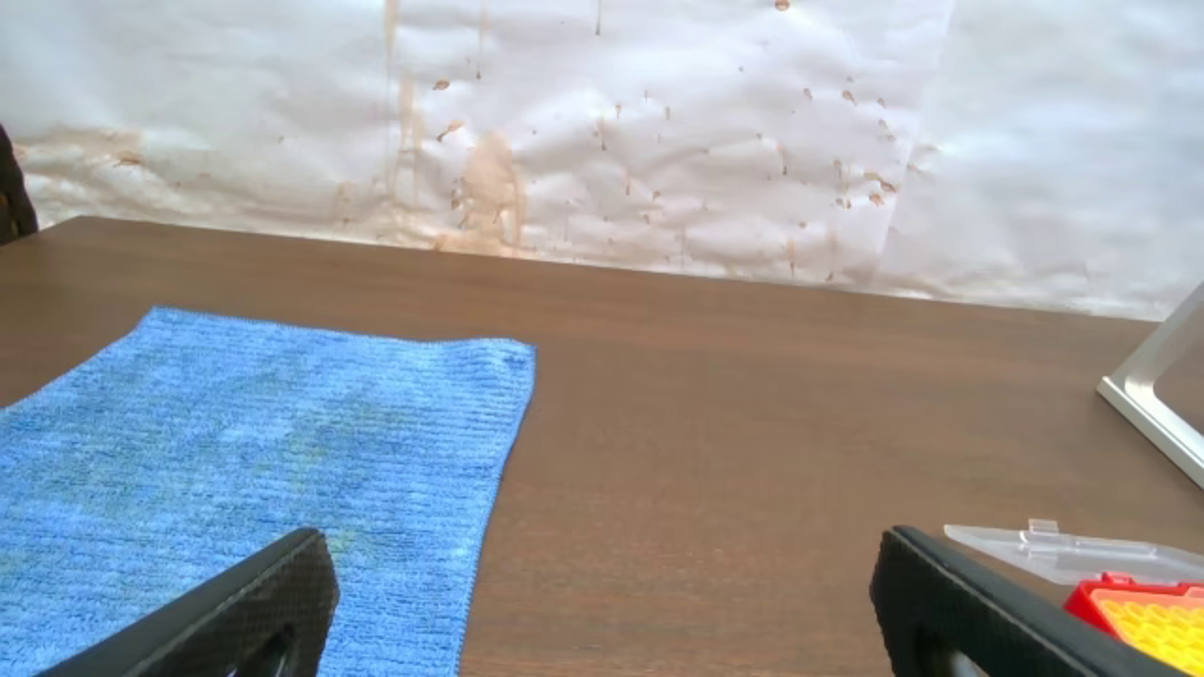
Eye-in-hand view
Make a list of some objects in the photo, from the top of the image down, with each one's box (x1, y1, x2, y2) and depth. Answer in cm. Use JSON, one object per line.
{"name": "silver metal stand", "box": [1097, 284, 1204, 487], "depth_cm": 46.8}
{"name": "blue towel", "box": [0, 308, 534, 675], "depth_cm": 34.9}
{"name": "clear plastic case", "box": [944, 519, 1204, 585], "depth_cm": 33.1}
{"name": "red and yellow box", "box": [1065, 574, 1204, 677], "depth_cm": 23.0}

